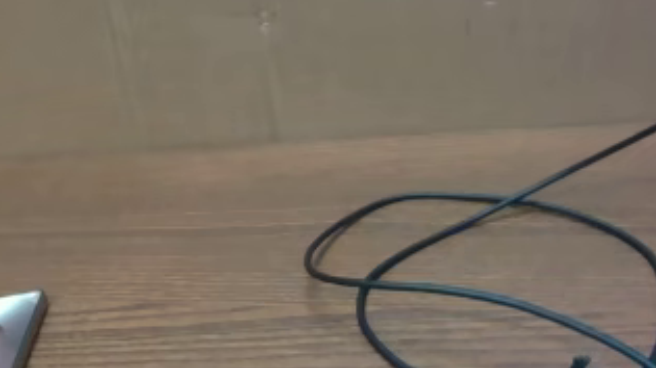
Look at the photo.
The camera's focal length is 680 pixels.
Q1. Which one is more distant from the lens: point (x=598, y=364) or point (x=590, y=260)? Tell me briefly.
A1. Point (x=590, y=260) is deeper.

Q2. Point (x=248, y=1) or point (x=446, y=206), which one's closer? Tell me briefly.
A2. It's point (x=446, y=206).

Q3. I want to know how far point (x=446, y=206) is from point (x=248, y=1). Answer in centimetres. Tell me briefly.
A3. It's about 25.8 cm.

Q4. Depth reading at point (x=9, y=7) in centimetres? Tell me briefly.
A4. The camera is 63.7 cm from point (x=9, y=7).

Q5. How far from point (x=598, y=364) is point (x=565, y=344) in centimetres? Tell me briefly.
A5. The distance is about 1.9 cm.

